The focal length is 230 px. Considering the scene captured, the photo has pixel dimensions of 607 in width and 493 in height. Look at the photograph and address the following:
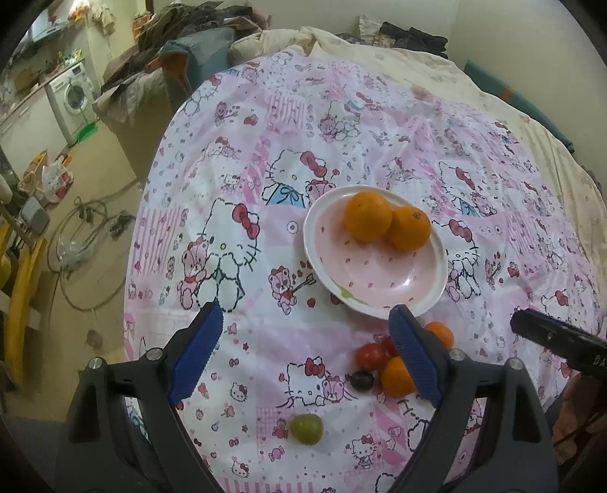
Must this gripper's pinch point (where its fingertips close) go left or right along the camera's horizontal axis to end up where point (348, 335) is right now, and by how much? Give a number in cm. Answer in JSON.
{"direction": "right", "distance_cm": 4.6}

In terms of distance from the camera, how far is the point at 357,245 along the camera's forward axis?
0.981 ft

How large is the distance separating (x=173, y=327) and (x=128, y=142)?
2.525 ft

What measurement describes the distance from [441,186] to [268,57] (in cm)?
55.1

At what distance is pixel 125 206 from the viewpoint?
2.925 feet

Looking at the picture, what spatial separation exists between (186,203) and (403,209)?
29.3 cm

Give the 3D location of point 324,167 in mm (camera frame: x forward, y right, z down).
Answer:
(364, 32, -122)

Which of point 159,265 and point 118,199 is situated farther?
point 118,199

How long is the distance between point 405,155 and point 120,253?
1067 millimetres

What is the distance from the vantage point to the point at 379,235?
0.903 ft

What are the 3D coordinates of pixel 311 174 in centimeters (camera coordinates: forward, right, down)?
(34.9, 1.0, -10.6)

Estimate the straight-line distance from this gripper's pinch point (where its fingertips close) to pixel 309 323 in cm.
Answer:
11.5

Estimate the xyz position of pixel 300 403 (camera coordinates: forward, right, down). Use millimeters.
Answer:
(184, -4, 151)

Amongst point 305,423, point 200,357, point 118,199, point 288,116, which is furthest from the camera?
point 118,199

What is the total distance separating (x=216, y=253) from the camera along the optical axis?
0.788 feet

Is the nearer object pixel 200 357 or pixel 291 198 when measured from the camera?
pixel 200 357

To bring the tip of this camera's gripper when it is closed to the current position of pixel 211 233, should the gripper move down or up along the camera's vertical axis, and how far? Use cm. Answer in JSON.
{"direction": "up", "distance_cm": 4.6}

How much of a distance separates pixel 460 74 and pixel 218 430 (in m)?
1.57

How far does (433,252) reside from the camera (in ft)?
0.96

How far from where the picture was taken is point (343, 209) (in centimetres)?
31.6

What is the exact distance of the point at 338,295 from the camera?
0.748ft

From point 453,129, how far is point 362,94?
272 mm

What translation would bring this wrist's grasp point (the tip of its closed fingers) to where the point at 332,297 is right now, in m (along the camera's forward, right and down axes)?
(0.120, 0.031, 0.025)

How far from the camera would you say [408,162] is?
15.86 inches

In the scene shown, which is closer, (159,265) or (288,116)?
(159,265)

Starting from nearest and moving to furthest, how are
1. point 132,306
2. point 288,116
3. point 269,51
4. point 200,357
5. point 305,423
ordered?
point 200,357 → point 305,423 → point 132,306 → point 288,116 → point 269,51

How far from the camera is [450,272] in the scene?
10.88 inches
